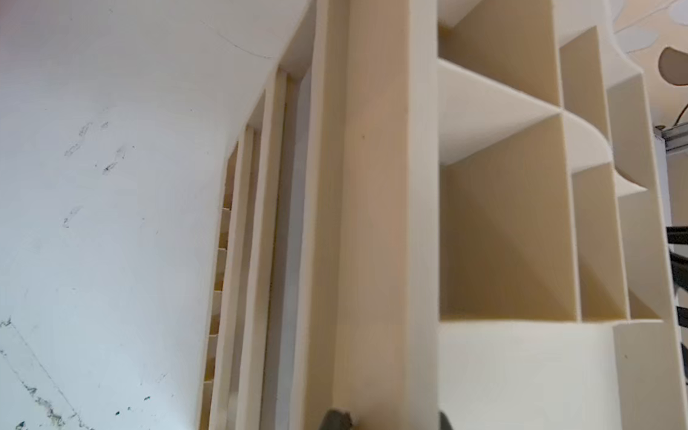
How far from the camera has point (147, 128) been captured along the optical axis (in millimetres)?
327

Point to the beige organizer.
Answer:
(499, 218)

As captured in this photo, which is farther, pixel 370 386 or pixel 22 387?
pixel 22 387

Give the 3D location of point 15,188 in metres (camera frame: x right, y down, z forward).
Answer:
(-0.214, -0.017, 0.290)

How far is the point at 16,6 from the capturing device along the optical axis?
30.6 centimetres

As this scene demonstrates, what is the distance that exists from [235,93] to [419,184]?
31.3 cm

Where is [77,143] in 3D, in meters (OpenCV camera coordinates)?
(-0.187, -0.048, 0.307)

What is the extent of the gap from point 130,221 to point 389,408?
11.36 inches

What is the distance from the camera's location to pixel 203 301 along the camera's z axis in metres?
0.32

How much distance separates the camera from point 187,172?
333 millimetres

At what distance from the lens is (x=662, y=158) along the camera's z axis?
0.69 m

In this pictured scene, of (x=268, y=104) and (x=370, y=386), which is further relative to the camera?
(x=268, y=104)

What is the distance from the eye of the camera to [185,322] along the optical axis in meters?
0.32

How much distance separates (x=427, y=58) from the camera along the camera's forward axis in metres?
0.09

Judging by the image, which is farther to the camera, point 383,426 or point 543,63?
point 543,63

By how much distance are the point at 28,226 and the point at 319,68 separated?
0.27 m

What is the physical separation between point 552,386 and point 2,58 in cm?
38.5

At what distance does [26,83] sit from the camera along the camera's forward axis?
301 mm
